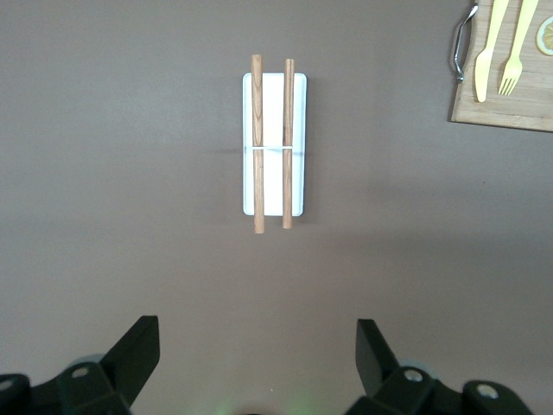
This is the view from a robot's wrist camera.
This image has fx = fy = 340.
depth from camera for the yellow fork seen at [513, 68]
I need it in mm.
522 mm.
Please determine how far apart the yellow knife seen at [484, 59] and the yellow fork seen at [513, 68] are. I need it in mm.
48 mm.
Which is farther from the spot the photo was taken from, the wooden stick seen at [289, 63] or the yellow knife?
The yellow knife.
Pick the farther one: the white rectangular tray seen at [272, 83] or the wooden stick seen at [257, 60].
The white rectangular tray.
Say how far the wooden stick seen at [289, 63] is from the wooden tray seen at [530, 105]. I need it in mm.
403 mm.
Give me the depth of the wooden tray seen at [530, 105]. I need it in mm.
538 mm.
